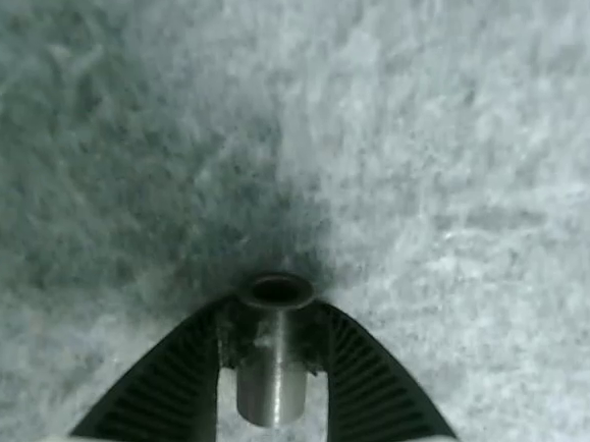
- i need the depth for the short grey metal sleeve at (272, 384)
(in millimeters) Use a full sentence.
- The distance between the lens and the short grey metal sleeve at (272, 384) is 102 millimeters.
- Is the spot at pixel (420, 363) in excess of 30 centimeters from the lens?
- no
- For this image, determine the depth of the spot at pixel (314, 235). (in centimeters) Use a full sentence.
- The estimated depth of the spot at pixel (314, 235) from the camera is 11.5 centimeters.
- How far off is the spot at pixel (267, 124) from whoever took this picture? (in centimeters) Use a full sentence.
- In this image, the depth of the spot at pixel (267, 124) is roughly 11.0 centimeters.
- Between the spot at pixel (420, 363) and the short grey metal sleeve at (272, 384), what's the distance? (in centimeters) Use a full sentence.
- Between the spot at pixel (420, 363) and the short grey metal sleeve at (272, 384), the distance is 4.3 centimeters.
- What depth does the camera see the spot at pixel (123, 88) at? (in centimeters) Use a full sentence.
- The spot at pixel (123, 88) is at a depth of 10.9 centimeters.
